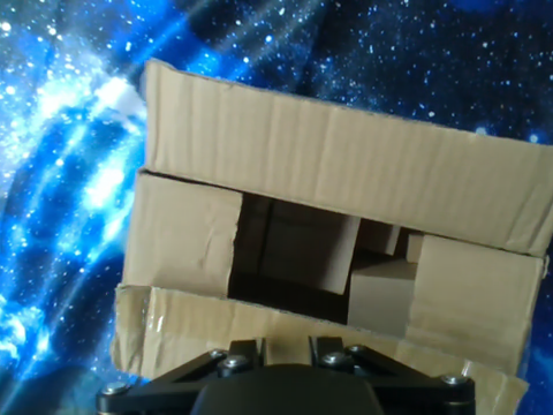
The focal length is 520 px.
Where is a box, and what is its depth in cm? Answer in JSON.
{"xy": [280, 172], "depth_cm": 25.2}
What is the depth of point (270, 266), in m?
0.346
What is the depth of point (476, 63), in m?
0.379
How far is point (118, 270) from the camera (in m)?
0.418
